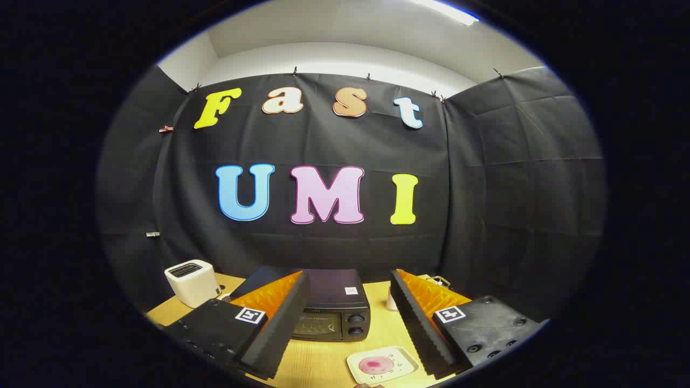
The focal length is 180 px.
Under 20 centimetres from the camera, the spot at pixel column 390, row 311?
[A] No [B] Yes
A
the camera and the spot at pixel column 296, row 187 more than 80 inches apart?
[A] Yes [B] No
B
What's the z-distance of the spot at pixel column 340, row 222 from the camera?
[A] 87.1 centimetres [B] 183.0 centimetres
A
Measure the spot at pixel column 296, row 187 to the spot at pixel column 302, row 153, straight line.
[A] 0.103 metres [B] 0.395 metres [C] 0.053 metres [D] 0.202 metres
D
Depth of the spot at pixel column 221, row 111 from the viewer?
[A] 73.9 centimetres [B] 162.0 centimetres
A
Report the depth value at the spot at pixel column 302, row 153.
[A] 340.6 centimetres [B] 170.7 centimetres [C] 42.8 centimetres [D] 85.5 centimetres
D
